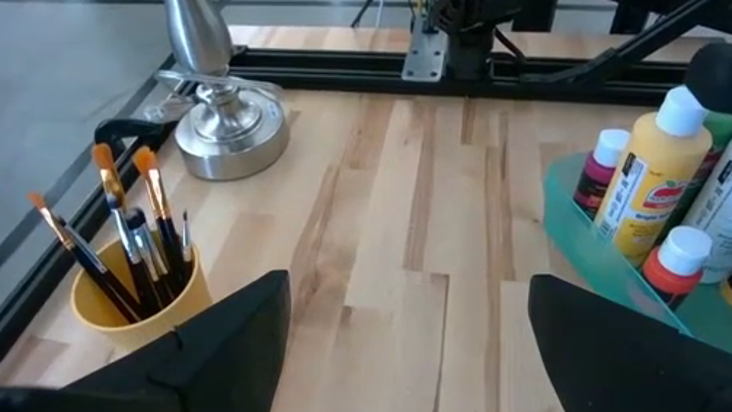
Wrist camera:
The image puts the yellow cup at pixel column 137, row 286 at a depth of 0.336 m.
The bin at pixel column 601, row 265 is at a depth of 0.373 m.
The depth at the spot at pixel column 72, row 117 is 2.196 m.
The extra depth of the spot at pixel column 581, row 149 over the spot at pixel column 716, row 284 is 0.130 m.
